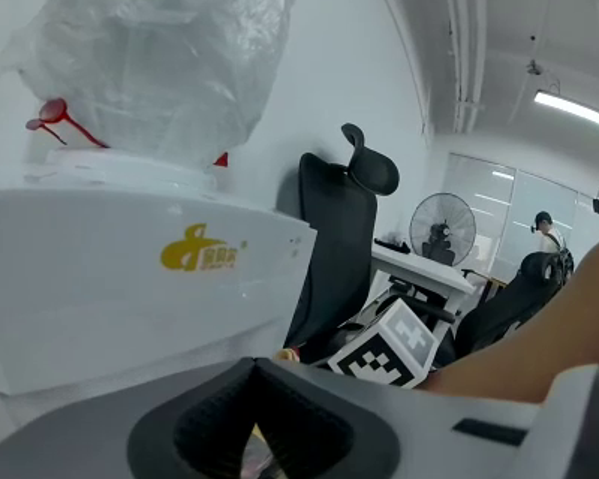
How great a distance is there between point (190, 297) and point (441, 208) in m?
2.994

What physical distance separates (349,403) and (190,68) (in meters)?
0.192

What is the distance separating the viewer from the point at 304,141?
0.617 meters

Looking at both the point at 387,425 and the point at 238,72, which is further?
the point at 238,72

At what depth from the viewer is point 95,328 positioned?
72 millimetres

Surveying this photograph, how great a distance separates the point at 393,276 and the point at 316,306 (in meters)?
0.456

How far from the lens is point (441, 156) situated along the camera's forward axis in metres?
3.286

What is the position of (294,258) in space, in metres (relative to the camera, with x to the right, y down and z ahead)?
(-0.004, 0.017, 0.201)

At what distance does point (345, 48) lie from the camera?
0.680 m

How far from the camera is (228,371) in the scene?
0.275 ft

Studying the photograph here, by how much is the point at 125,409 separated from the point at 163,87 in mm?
170

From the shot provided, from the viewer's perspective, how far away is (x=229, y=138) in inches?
7.11

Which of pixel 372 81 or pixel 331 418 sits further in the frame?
pixel 372 81

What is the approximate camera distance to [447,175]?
3328 mm

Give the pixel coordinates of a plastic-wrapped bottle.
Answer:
(165,5)

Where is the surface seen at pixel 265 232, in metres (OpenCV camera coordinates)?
(-0.023, -0.005, 0.157)

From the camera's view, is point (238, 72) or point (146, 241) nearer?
point (146, 241)

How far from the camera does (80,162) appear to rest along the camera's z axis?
0.108 meters
